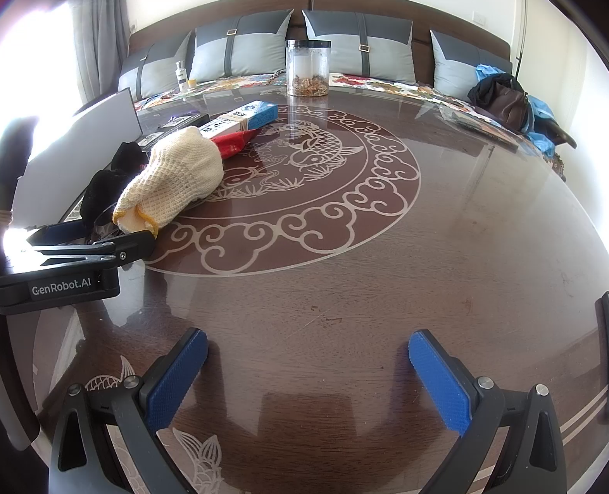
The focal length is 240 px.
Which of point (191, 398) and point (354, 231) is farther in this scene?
point (354, 231)

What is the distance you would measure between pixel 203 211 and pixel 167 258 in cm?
4.9

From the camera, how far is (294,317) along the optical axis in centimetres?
12.0

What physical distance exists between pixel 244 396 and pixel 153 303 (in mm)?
81

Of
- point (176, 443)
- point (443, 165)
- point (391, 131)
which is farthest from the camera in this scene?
point (391, 131)

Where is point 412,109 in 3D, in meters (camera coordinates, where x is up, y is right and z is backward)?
(0.271, 0.208, -0.375)

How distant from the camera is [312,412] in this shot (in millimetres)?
89

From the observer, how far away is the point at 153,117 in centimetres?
40.1

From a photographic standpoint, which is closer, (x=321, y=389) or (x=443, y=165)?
(x=321, y=389)

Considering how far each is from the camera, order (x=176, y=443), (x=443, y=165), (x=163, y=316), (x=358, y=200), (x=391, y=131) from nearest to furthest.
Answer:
(x=176, y=443), (x=163, y=316), (x=358, y=200), (x=443, y=165), (x=391, y=131)

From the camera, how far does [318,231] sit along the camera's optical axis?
0.16 meters

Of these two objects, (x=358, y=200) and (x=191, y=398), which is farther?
(x=358, y=200)

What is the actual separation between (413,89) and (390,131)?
0.90 meters

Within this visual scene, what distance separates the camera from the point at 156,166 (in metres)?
0.14

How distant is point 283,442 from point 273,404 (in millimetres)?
19

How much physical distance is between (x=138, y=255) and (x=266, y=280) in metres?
0.09

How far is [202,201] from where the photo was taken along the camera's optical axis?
184mm

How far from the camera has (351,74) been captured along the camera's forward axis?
93.5 cm

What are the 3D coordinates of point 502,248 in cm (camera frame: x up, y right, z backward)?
(0.2, 16.7, -15.0)

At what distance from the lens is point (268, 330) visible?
0.12 metres

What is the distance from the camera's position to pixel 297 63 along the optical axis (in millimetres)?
349

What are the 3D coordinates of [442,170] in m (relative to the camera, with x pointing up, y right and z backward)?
(0.087, 0.151, -0.222)

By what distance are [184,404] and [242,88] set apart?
2.008 feet
